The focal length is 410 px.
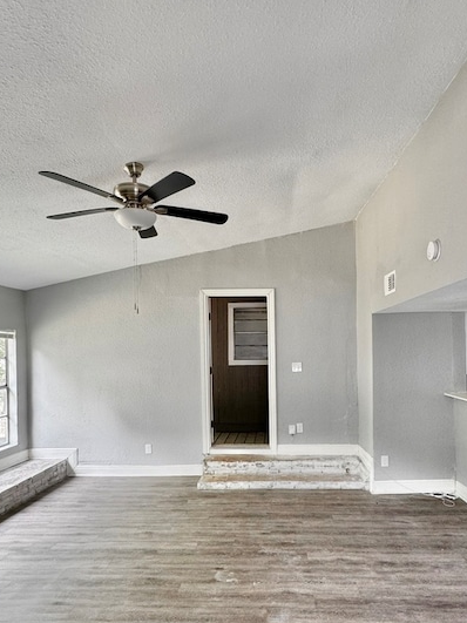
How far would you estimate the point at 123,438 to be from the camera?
17.4ft

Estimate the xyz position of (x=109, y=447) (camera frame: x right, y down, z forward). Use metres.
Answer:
(-1.60, 1.81, 5.33)

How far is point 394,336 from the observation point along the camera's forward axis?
14.2 ft

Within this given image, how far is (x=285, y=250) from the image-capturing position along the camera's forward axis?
5.31 m

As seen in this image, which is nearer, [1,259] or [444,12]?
[444,12]

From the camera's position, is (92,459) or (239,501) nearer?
(239,501)

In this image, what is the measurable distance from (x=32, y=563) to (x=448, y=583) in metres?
3.05

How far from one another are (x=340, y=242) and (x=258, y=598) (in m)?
4.07

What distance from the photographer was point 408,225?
313 centimetres

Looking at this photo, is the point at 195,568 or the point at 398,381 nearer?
the point at 195,568

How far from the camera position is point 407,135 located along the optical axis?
300 centimetres

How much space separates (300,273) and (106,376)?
2.85 metres

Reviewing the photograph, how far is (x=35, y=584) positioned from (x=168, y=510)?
143cm

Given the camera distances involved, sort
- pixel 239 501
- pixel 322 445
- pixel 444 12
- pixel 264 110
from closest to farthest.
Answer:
pixel 444 12, pixel 264 110, pixel 239 501, pixel 322 445

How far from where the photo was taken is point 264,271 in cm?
531

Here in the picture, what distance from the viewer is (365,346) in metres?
4.62

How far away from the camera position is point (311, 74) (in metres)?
2.17

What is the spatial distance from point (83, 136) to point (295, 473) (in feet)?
13.0

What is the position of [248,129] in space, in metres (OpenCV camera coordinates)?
(0.10, -1.08, 2.64)

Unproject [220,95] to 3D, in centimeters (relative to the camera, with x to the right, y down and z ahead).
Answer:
(-5, -108, 225)

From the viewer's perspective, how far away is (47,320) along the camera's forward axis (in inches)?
222

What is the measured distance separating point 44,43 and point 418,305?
10.2 feet

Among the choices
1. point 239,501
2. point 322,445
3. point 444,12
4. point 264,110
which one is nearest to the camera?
point 444,12
